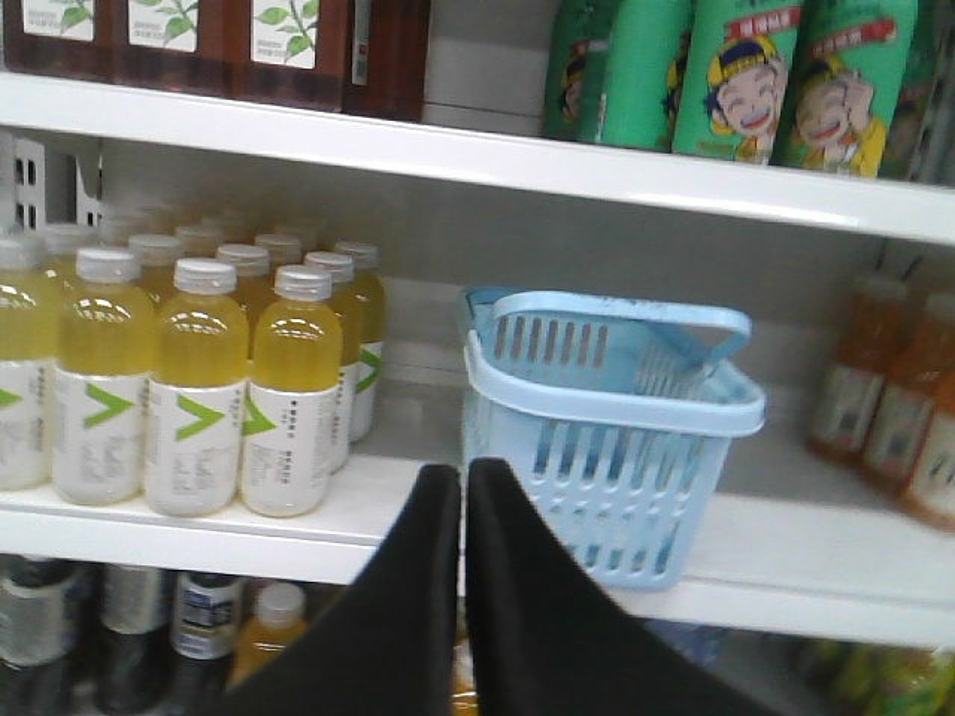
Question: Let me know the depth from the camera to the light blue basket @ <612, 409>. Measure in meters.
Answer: approximately 0.456 m

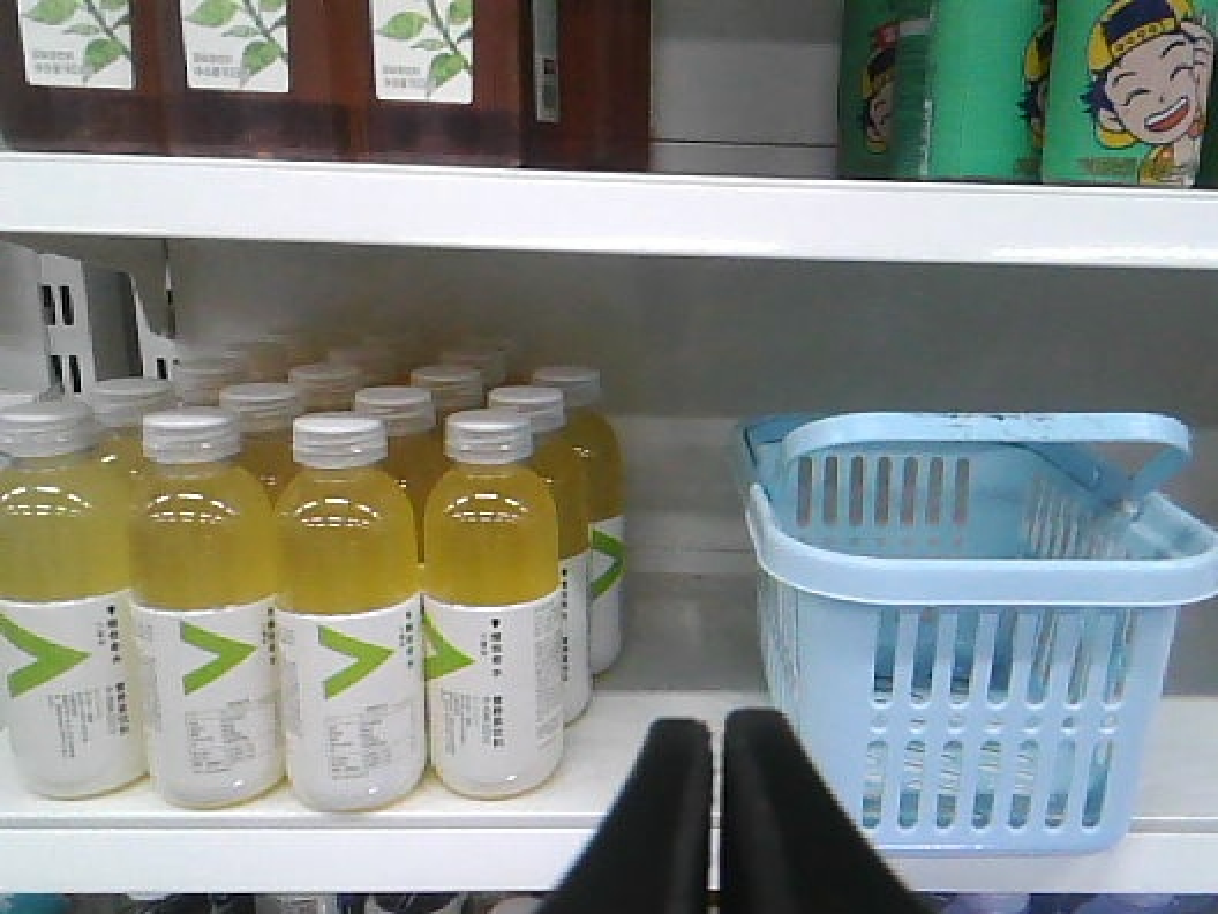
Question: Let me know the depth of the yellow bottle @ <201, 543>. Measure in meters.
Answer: approximately 0.507 m

